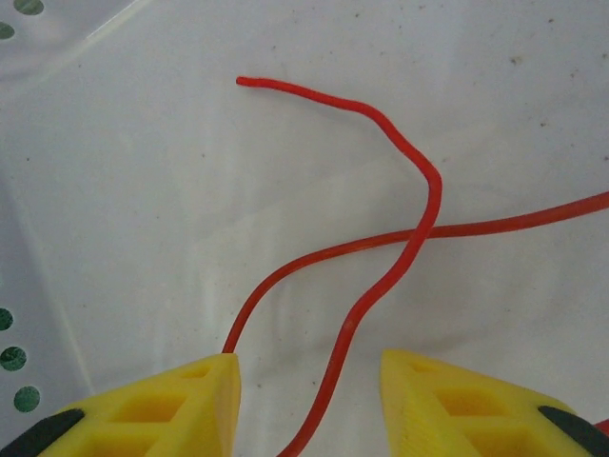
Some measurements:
- tip-to-white basket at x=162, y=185 offset: Left 5.2 centimeters; up 2.9 centimeters; forward 5.8 centimeters.
